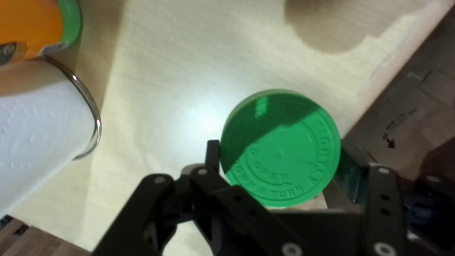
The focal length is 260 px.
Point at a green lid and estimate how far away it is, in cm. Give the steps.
Location: (284, 149)
Edges: (229, 114), (330, 180)
Size in pixels = √((330 − 229)² + (180 − 114)²) = 121 px
Physical size ≈ 7.2 cm
Distance from the camera = focal length × physical size / size in pixels = 260 × 7.2 / 121 = 15.5 cm
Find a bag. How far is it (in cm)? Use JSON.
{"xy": [398, 132], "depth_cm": 27.1}
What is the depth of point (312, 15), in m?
0.238
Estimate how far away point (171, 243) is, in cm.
42.3
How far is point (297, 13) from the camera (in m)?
0.239
